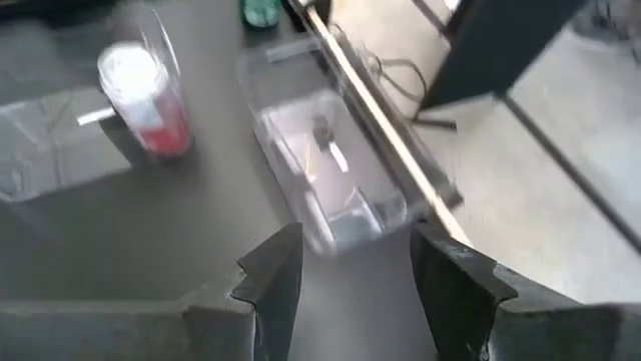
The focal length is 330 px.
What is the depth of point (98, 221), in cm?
38.1
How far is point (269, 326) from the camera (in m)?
0.068
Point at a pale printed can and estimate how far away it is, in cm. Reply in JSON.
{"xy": [141, 88], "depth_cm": 32.5}
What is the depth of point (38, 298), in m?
0.339
